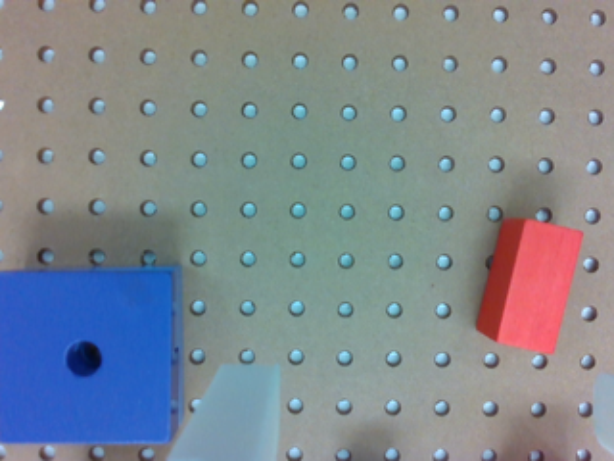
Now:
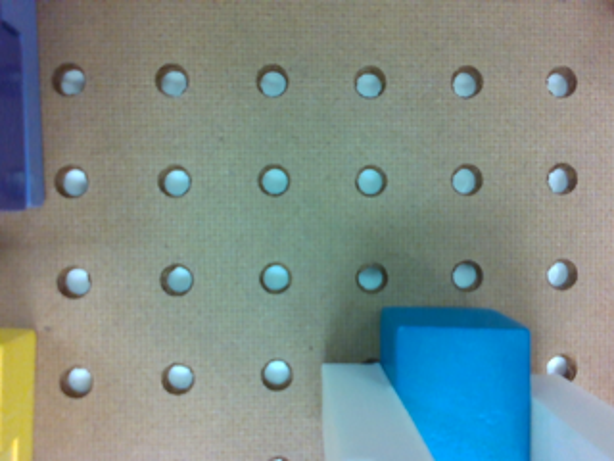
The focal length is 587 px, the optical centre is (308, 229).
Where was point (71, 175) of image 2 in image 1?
[196, 401]
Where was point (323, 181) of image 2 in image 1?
[320, 407]
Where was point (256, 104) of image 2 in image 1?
[287, 368]
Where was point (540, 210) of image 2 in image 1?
[430, 424]
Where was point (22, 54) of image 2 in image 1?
[179, 355]
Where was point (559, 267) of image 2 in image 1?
[440, 452]
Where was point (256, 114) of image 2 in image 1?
[287, 373]
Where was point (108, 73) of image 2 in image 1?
[216, 354]
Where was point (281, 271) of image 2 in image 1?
[297, 451]
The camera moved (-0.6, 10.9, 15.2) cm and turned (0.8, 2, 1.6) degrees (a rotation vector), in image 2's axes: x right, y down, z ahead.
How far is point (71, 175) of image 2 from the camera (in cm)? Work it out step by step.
Match in image 1: (196, 401)
Lens distortion: small
Corrected for the turn = (196, 401) rotated by (-0.8, -2, -1.6) degrees = (179, 415)
Parallax in y = 415 - 175 = 240 px
Pixels from centre = 415 - 229 = 186 px
Depth = (focal length * move down - pixels from centre * move ahead) / parallax = (587 * 10.9 - 186 * 15.2) / 240 = (6398.3 - 2827.2) / 240 = 3571.1 / 240 = 14.9 cm
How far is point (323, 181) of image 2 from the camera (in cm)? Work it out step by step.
Match in image 1: (320, 407)
Lens distortion: small
Corrected for the turn = (320, 407) rotated by (-0.8, -2, -1.6) degrees = (305, 416)
Parallax in y = 416 - 181 = 235 px
Pixels from centre = 416 - 229 = 187 px
Depth = (focal length * move down - pixels from centre * move ahead) / parallax = (587 * 10.9 - 187 * 15.2) / 235 = (6398.3 - 2842.4) / 235 = 3555.9 / 235 = 15.1 cm
